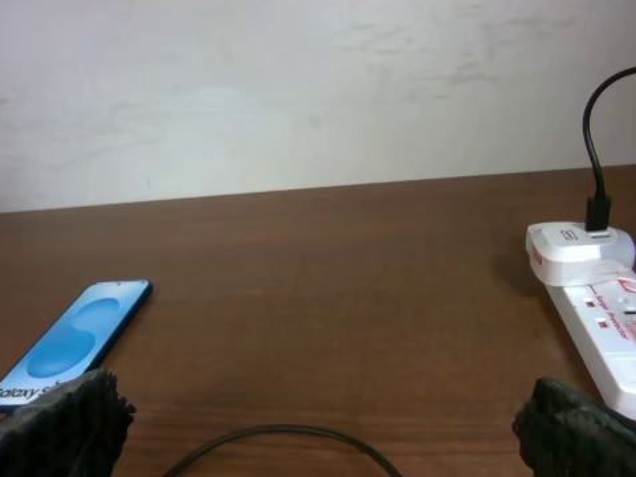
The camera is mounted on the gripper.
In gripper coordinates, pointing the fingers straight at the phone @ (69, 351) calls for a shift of 22.2 cm to the left and 17.1 cm down.
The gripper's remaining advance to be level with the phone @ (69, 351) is 22.0 cm.
